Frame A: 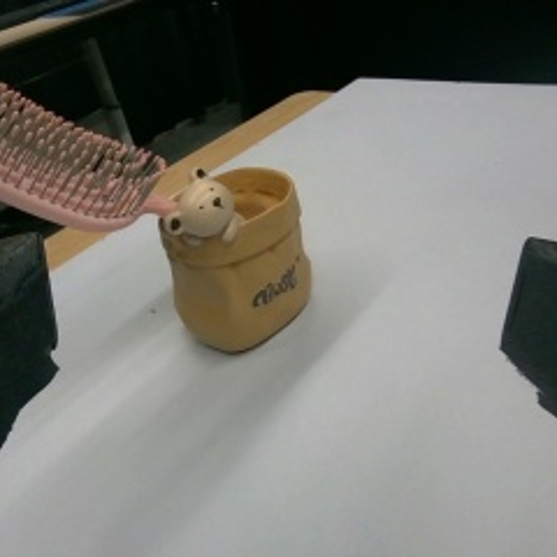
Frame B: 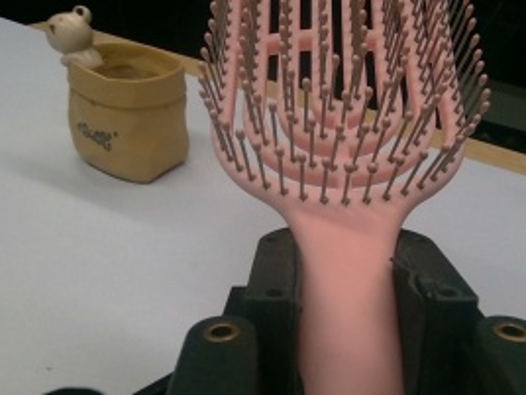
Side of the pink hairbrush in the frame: right.
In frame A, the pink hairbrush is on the left.
